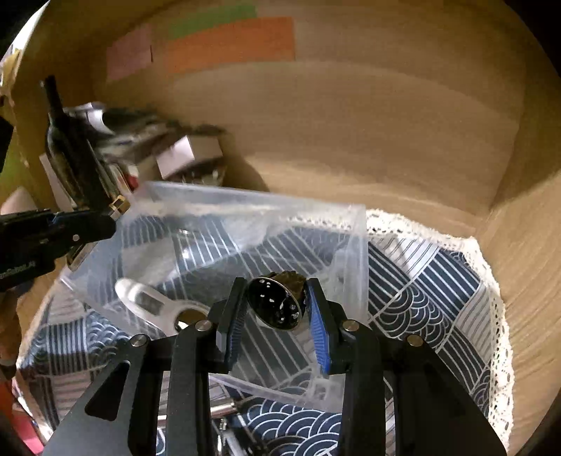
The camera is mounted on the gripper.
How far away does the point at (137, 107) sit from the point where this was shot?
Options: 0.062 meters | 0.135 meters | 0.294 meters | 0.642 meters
0.294 meters
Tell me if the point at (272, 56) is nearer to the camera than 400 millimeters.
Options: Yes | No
Yes
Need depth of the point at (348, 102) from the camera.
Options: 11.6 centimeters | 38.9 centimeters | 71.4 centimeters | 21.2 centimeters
21.2 centimeters
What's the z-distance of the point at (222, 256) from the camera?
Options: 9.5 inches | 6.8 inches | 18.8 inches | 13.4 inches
9.5 inches
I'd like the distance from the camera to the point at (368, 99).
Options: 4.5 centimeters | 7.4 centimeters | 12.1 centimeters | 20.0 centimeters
20.0 centimeters
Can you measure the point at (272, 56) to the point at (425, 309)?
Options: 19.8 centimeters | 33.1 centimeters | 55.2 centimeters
33.1 centimeters
